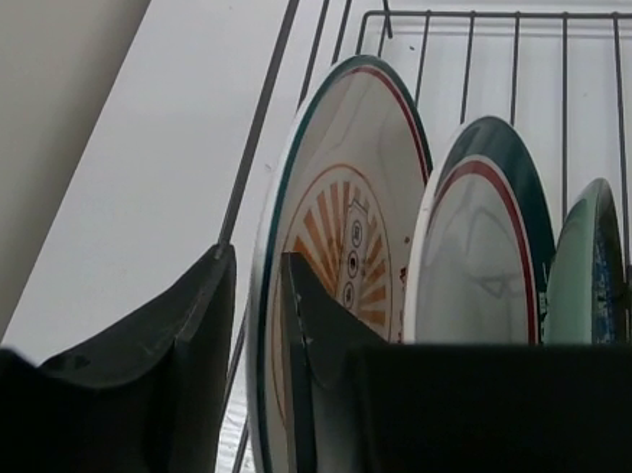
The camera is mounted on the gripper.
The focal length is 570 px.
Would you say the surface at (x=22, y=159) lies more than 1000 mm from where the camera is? nope
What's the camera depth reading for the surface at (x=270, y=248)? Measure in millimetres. 149
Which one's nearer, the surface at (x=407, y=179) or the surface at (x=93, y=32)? surface at (x=407, y=179)
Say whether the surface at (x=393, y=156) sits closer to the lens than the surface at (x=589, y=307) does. nope
